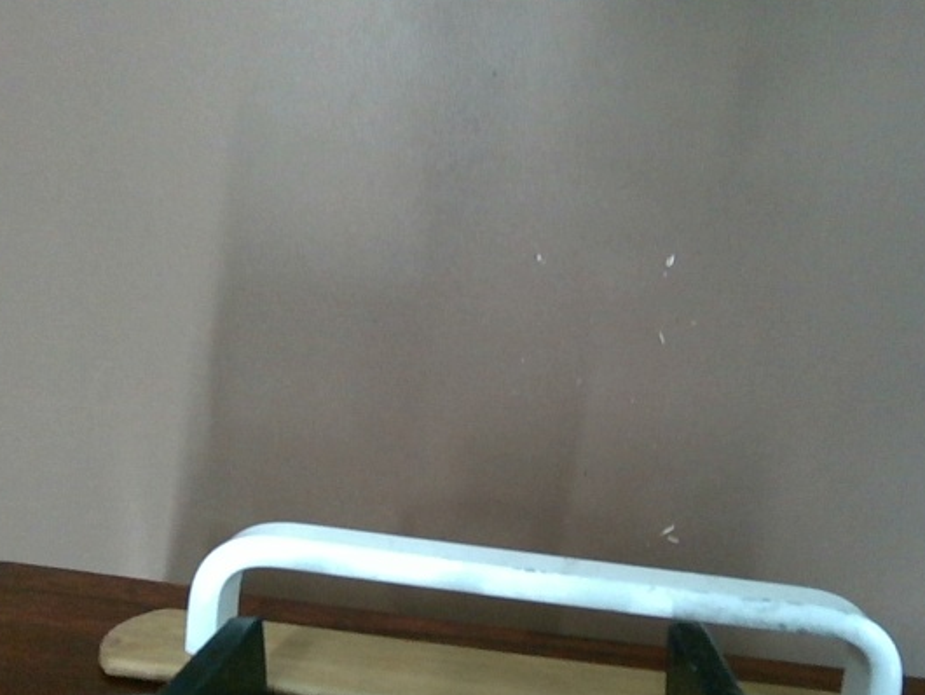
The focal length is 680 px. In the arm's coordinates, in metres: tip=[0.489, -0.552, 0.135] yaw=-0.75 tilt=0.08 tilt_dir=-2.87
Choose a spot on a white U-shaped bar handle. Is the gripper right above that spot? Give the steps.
White U-shaped bar handle: at (444, 566)
Going straight down, the gripper lands at: (470, 640)
Gap right in the image ≈ -0.003 m
Gap up in the image ≈ 0.027 m
Image right, in the arm's axes = (cos(yaw), sin(yaw)) = (cos(-0.75), sin(-0.75)) = (0.732, -0.682)
Image up, in the arm's axes = (-sin(yaw), cos(yaw)) = (0.682, 0.732)
Move = gap right * image right + gap up * image up = -0.003 * (0.732, -0.682) + 0.027 * (0.682, 0.732) = (0.016, 0.022) m
Target = tip + move = (0.489, -0.552) + (0.016, 0.022) = (0.505, -0.530) m
Distance to move = sqrt(0.016^2 + 0.022^2) = 0.027 m
Lined up (within 0.02 m)? 0.027 >= 0.02, so no
